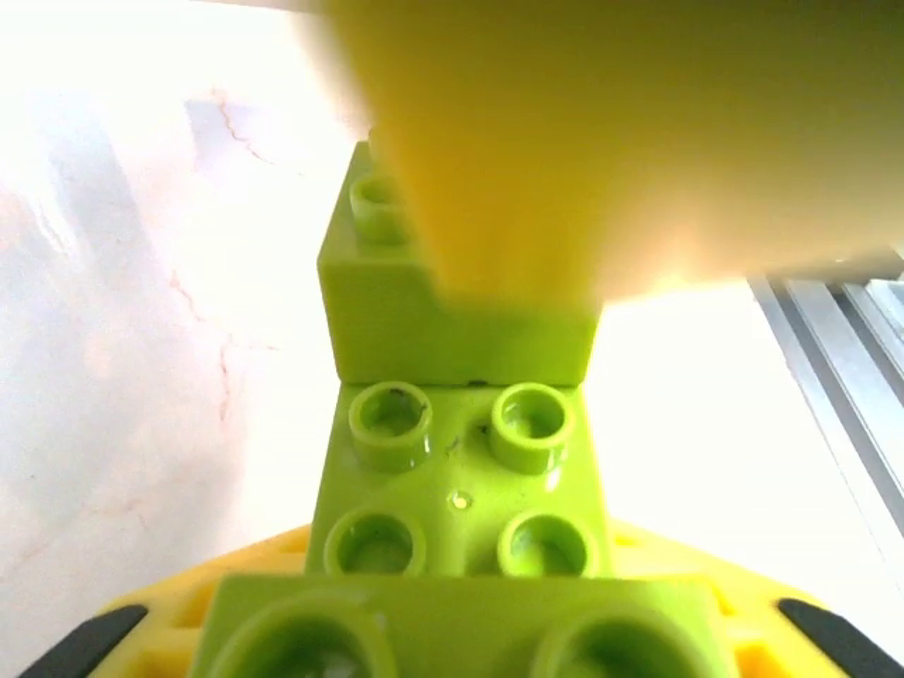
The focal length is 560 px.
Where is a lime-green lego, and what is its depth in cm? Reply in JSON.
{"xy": [575, 636], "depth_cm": 4.8}
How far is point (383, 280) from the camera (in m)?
0.076
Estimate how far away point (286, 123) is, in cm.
35.9
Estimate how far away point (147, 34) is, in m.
0.460
